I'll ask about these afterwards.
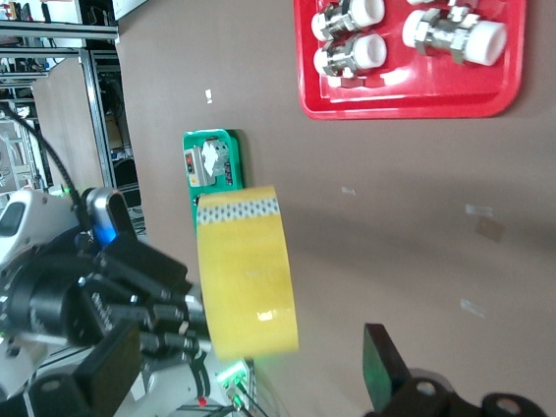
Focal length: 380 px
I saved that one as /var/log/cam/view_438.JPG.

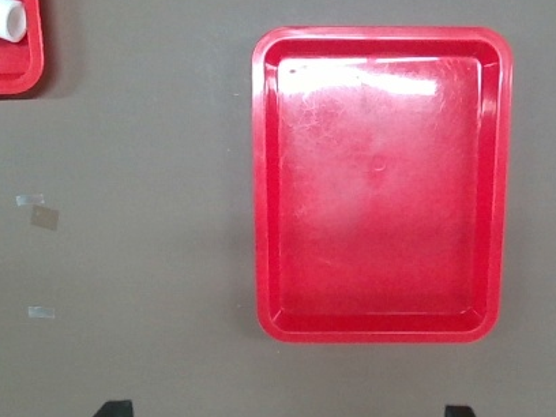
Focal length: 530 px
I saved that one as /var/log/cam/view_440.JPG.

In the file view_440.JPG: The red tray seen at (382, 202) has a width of 26.7 cm.
